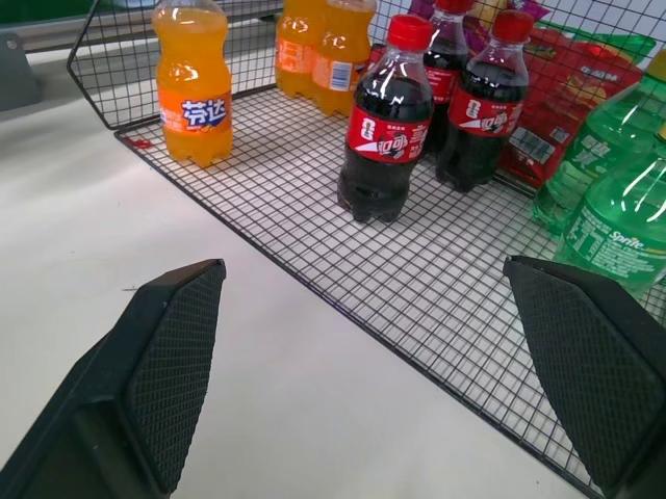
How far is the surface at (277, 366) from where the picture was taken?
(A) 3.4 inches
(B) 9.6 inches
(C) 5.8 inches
(B)

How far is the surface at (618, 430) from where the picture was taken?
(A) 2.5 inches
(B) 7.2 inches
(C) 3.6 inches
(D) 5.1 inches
(A)

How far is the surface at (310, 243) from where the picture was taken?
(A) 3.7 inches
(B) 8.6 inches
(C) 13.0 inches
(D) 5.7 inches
(C)

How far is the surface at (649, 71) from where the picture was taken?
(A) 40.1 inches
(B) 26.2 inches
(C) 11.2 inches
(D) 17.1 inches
(C)

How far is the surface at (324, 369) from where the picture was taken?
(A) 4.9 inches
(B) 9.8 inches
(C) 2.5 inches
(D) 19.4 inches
(B)

